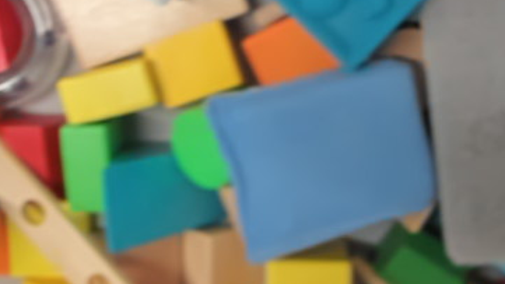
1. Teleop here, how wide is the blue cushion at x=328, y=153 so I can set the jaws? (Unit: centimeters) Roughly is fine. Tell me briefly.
Somewhere near 9 cm.
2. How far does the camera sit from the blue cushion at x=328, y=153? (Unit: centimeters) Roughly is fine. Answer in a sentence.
That's 32 cm.
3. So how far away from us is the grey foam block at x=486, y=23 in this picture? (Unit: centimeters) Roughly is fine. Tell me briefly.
31 cm, roughly.
